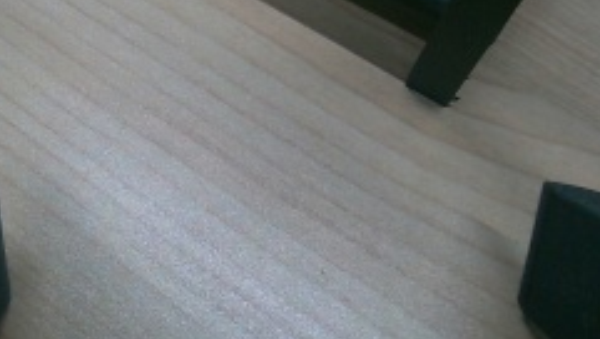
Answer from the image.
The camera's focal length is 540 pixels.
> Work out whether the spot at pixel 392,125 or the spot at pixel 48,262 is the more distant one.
spot at pixel 392,125
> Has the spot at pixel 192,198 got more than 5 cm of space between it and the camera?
Yes
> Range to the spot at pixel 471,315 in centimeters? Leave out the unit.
11.8
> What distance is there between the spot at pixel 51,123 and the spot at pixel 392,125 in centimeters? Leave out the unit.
8.4
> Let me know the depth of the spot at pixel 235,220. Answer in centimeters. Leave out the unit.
12.1
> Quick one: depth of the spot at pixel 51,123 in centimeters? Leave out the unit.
12.6
